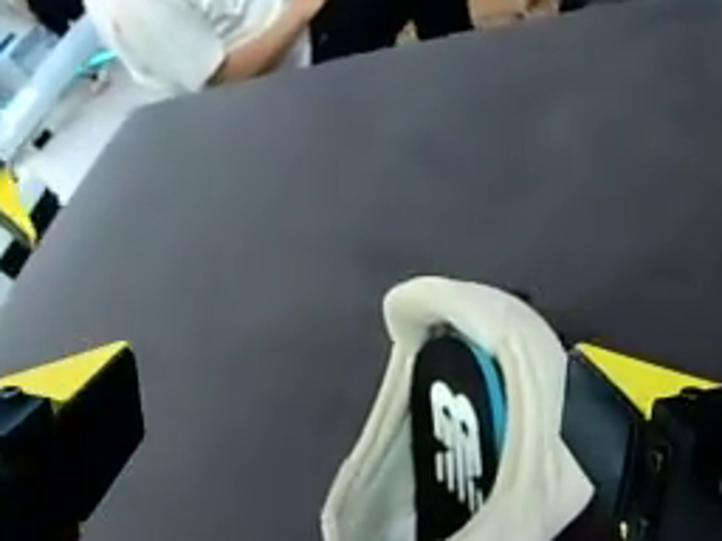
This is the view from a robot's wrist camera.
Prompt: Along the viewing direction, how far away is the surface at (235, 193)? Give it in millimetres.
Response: 615 millimetres

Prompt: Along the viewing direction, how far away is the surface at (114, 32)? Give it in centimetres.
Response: 105.7 centimetres

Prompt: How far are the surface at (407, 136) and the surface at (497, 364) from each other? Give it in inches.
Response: 12.0 inches

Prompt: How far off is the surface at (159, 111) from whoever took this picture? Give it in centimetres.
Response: 92.3 centimetres

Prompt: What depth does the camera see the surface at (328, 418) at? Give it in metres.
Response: 0.384 metres

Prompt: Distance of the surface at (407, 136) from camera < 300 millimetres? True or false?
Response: false

